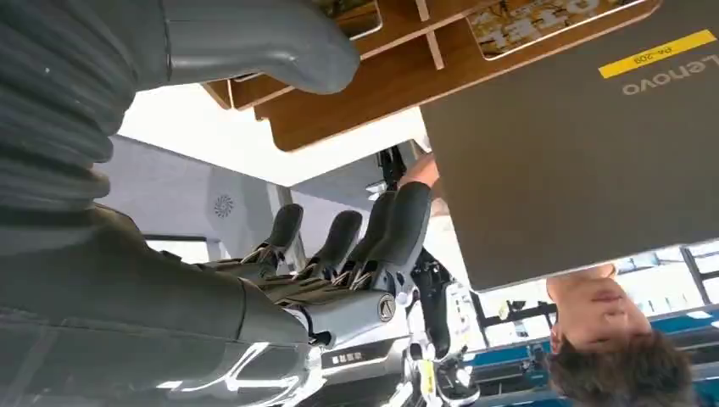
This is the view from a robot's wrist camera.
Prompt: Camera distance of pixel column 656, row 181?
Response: 241 mm

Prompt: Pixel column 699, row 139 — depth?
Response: 241 mm

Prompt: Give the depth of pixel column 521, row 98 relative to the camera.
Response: 302 mm

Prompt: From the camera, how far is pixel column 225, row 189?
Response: 1672 mm

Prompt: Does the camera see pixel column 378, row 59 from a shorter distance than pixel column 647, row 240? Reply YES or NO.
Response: YES

